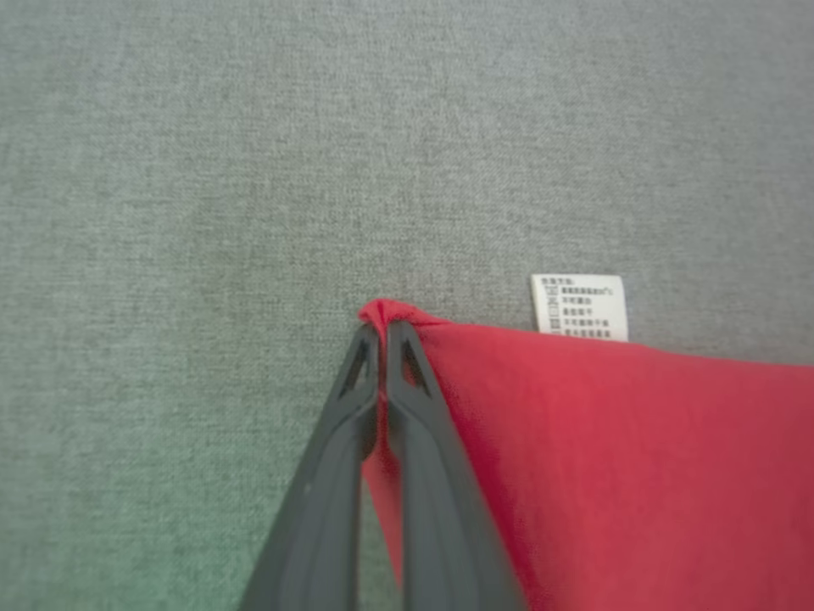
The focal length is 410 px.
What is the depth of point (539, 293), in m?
0.110
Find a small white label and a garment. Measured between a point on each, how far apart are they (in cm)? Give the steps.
Small white label: at (578, 299), depth: about 11.1 cm
Garment: at (699, 482), depth: about 10.2 cm
Difference across the image: about 5.5 cm
Depth difference = 11.1 - 10.2 = 0.9 cm
Total distance = sqrt(difference across the image^2 + depth difference^2) = sqrt(5.5^2 + 0.9^2) = 5.6 cm
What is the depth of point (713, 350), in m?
0.114
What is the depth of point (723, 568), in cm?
10.1
